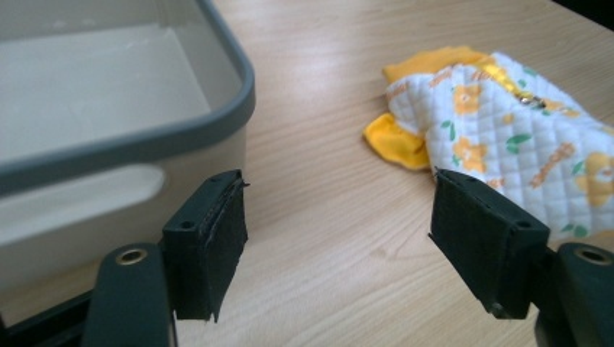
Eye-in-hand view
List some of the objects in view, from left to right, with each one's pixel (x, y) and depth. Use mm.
- white plastic bin: [113, 113]; 248 mm
- white quilted floral pouch: [494, 119]; 223 mm

